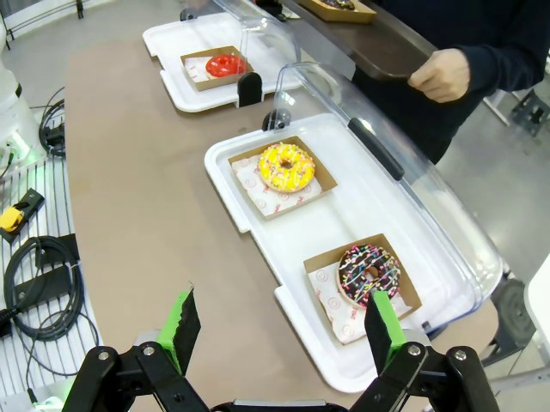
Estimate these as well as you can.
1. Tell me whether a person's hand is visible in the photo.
Yes, a person's hand is visible at the upper right, holding a dark tray.
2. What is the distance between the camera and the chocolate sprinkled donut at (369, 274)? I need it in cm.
42.0 centimetres
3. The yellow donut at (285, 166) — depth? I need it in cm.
52.3 centimetres
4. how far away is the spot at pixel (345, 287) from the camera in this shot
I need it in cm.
41.1 centimetres
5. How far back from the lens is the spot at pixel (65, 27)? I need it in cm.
254.4 centimetres
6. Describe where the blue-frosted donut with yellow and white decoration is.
The donut with yellow and white decoration has yellow frosting, not blue, and it sits in a cardboard box on the white tray near the middle.
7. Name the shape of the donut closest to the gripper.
A round ring
